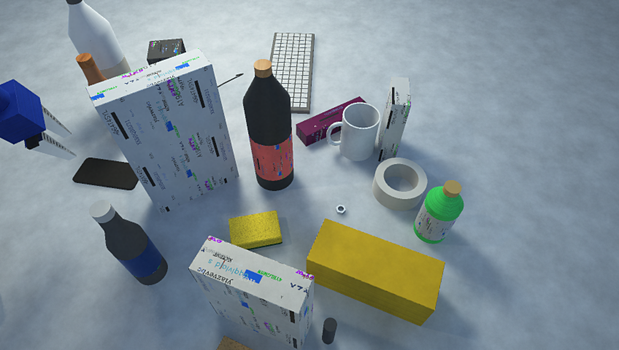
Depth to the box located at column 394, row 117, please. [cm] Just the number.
77.8

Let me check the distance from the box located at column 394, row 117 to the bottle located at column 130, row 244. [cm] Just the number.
55.2

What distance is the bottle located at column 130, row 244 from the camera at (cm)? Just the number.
59.9

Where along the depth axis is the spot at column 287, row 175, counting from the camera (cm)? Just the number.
82.0

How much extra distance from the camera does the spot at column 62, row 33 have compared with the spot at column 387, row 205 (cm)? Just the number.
39.9

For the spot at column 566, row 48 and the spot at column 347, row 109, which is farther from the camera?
spot at column 566, row 48

